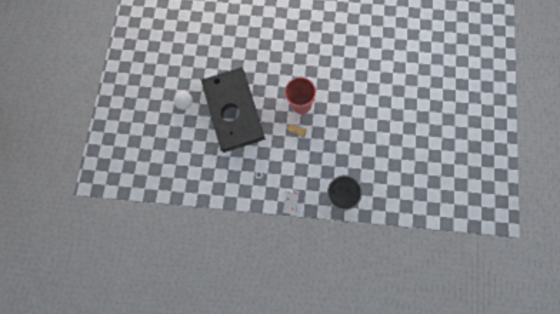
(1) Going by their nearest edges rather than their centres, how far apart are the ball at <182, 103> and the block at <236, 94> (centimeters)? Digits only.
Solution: 3.2
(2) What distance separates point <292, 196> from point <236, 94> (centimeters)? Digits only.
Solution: 27.0
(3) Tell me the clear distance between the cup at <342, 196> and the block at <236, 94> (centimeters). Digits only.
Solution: 19.5
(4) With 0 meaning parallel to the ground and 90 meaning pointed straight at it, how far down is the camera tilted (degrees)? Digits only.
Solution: 78
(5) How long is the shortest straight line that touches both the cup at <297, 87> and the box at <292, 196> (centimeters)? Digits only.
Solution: 18.0
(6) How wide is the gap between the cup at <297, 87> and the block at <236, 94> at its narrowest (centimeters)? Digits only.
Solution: 7.8
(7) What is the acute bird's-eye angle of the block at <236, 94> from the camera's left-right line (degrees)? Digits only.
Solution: 73
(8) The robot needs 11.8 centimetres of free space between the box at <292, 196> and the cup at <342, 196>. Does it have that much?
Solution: No.
